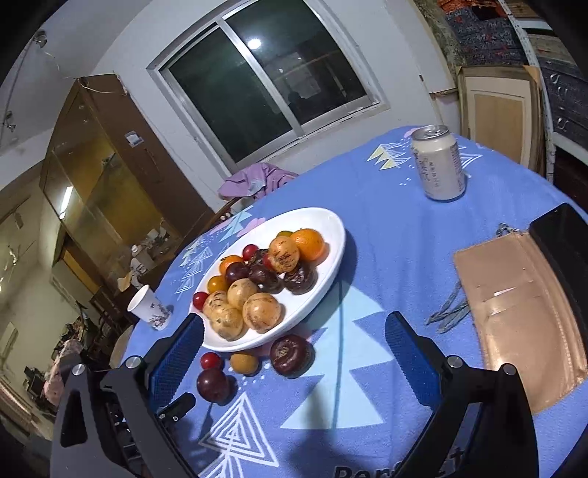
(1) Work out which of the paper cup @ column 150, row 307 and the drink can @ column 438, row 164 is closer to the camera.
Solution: Pretty sure it's the drink can.
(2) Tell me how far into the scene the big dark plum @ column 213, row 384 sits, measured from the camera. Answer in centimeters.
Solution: Roughly 19 cm from the viewpoint.
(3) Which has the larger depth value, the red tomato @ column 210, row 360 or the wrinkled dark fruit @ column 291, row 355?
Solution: It would be the red tomato.
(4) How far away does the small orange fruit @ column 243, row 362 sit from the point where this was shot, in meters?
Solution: Looks like 0.21 m.
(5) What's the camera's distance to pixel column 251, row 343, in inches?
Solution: It's roughly 8 in from the lens.
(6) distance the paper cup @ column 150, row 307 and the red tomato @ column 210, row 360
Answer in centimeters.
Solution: Looks like 24 cm.
